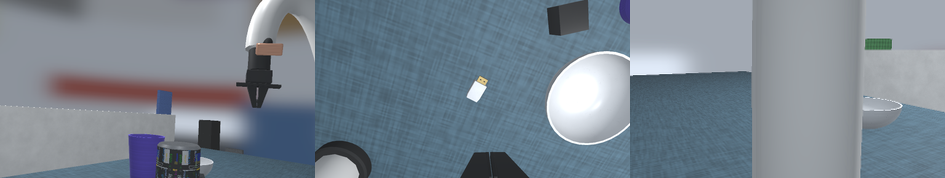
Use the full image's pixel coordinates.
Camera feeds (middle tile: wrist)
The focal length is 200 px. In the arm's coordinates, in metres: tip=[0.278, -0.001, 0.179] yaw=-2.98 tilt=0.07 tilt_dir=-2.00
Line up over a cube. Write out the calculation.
Cube: pixel (568, 18)
Going straight down, the gripper lands at: (473, 77)
Offset right in the picture ≈ 0.115 m
Offset up in the picture ≈ 0.080 m
Picture right, in the arm's axes = (cos(yaw), sin(yaw)) = (cos(-2.98), sin(-2.98)) = (-0.987, -0.161)
Picture up, in the arm's axes = (-sin(yaw), cos(yaw)) = (0.161, -0.987)
Move = offset right × picture right + offset up × picture up = 0.115 × (-0.987, -0.161) + 0.080 × (0.161, -0.987) = (-0.101, -0.097) m
Target = tip + move = (0.278, -0.001) + (-0.101, -0.097) = (0.177, -0.098) m
Distance to move = √((-0.101)² + (-0.097)²) = 0.140 m
Lined up already (within 0.02 m)? 0.140 ≥ 0.02, so no
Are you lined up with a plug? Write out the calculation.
Plug: pixel (477, 89)
Going straight down, the gripper lands at: (473, 77)
Offset right in the picture ≈ 0.005 m
Offset up in the picture ≈ -0.015 m
Picture right, in the arm's axes = (cos(yaw), sin(yaw)) = (cos(-2.98), sin(-2.98)) = (-0.987, -0.161)
Picture up, in the arm's axes = (-sin(yaw), cos(yaw)) = (0.161, -0.987)
Move = offset right × picture right + offset up × picture up = 0.005 × (-0.987, -0.161) + (-0.015) × (0.161, -0.987) = (-0.007, 0.014) m
Target = tip + move = (0.278, -0.001) + (-0.007, 0.014) = (0.271, 0.013) m
Distance to move = √((-0.007)² + 0.014²) = 0.016 m
Lined up (within 0.02 m)? 0.016 < 0.02, so yes
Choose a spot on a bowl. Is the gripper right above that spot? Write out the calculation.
Bowl: pixel (590, 98)
Going straight down, the gripper lands at: (473, 77)
Offset right in the picture ≈ 0.181 m
Offset up in the picture ≈ -0.038 m
Picture right, in the arm's axes = (cos(yaw), sin(yaw)) = (cos(-2.98), sin(-2.98)) = (-0.987, -0.161)
Picture up, in the arm's axes = (-sin(yaw), cos(yaw)) = (0.161, -0.987)
Move = offset right × picture right + offset up × picture up = 0.181 × (-0.987, -0.161) + (-0.038) × (0.161, -0.987) = (-0.185, 0.008) m
Target = tip + move = (0.278, -0.001) + (-0.185, 0.008) = (0.093, 0.007) m
Distance to move = √((-0.185)² + 0.008²) = 0.185 m
Lined up (within 0.02 m)? 0.185 ≥ 0.02, so no
